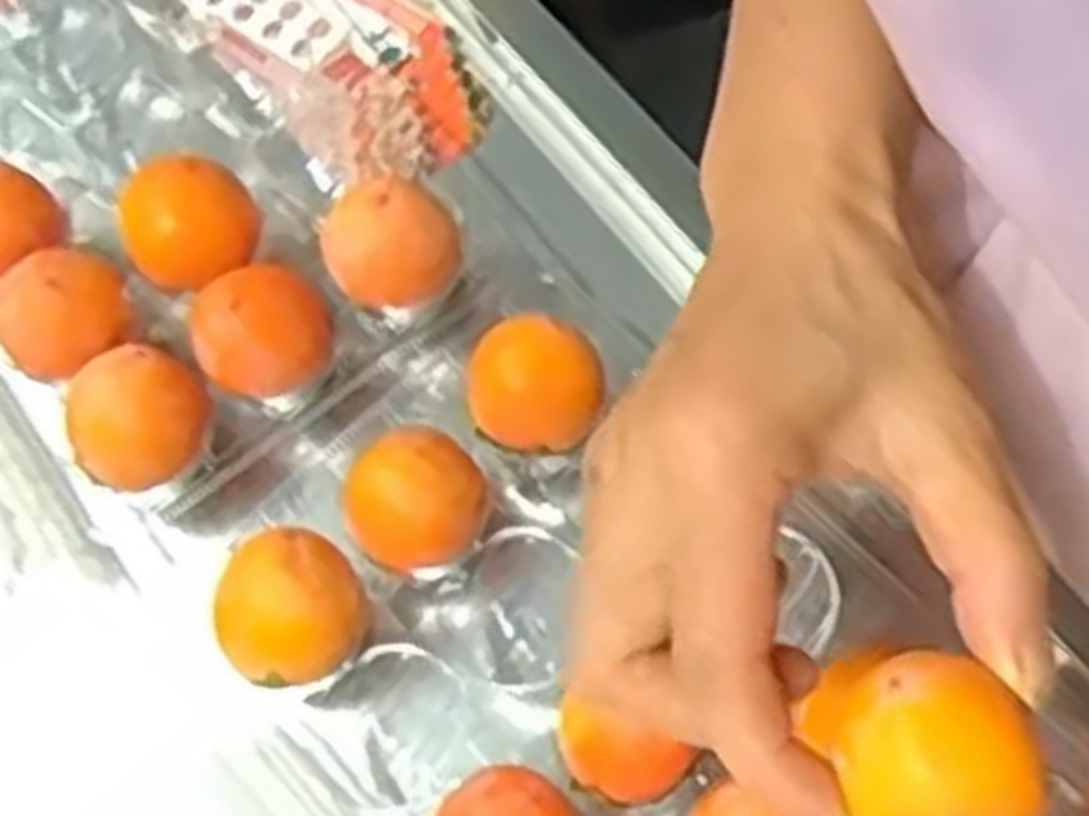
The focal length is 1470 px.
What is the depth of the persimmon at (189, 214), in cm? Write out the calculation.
Edge pixels: (116, 222), (261, 222)
True size ≈ 4.4 cm
Size in pixels = 261 - 116 = 145 px
Distance from the camera = focal length · true size / size in pixels = 1470 · 4.4 / 145 = 44.6 cm
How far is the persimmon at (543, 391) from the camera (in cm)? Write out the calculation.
Edge pixels: (463, 382), (606, 382)
True size ≈ 4.1 cm
Size in pixels = 606 - 463 = 143 px
Distance from the camera = focal length · true size / size in pixels = 1470 · 4.1 / 143 = 42.1 cm
